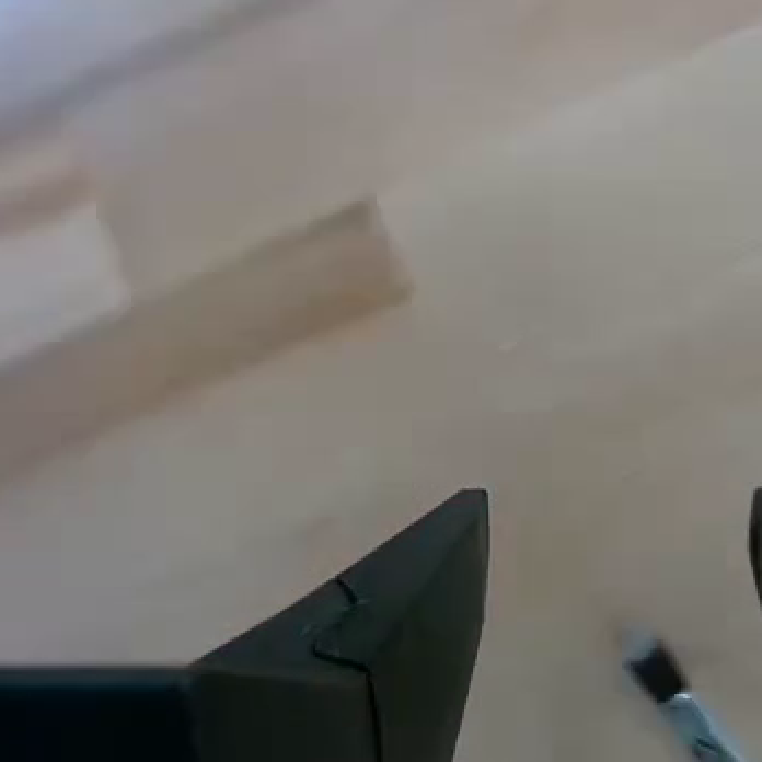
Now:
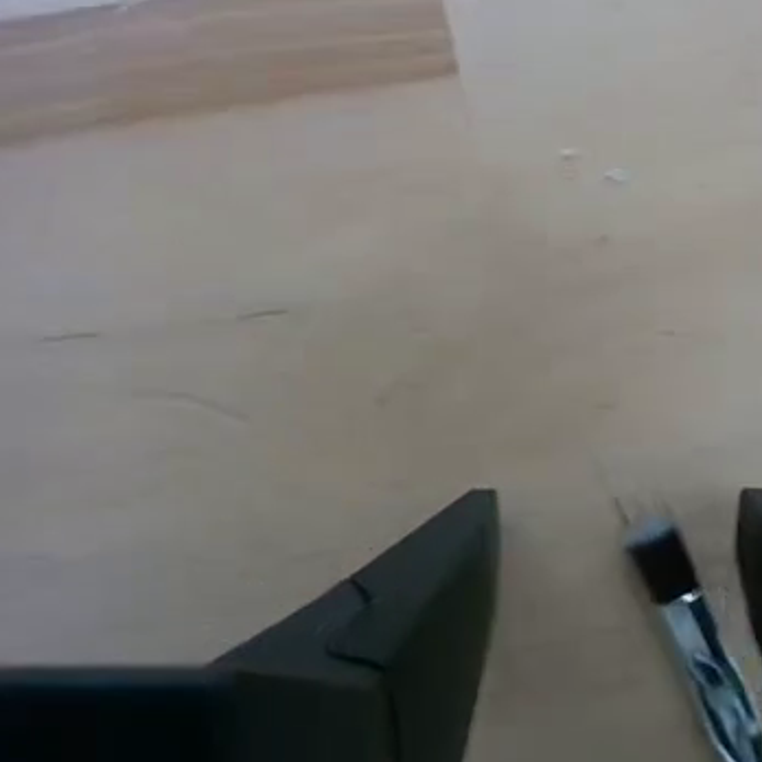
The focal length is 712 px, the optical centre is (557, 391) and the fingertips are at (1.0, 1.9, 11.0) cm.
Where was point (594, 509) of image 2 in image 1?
[597, 637]
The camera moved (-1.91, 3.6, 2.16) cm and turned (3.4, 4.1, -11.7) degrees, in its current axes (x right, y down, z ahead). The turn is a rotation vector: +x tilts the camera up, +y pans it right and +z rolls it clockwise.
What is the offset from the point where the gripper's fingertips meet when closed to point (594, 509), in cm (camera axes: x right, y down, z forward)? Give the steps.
Match in image 1: (597, 637)
Lens distortion: small
Without the rotation = (597, 637) rotated by (-3.4, -4.1, 11.7) degrees = (490, 683)
Shift in y = 683 − 509 = 174 px
Pixels from centre = 683 − 391 = 292 px
Depth = (focal length × move down − pixels from centre × move ahead) / shift = (712 × 3.6 − 292 × 2.16) / 174 = (2563.2 − 630.72) / 174 = 1932.48 / 174 = 11.1 cm
Right of the camera = (x − centre x) × depth / focal length = (594 − 557) × 11.1 / 712 = 0.6 cm
Down from the camera = (y − centre y) × depth / focal length = (509 − 391) × 11.1 / 712 = 1.8 cm
From the fingertips = (right, down, depth) − fingertips = (0.6, 1.8, 11.1) − (1.0, 1.9, 11.0) = (-0.4, -0.1, 0.1) cm
Is that point where the fingertips would close? yes
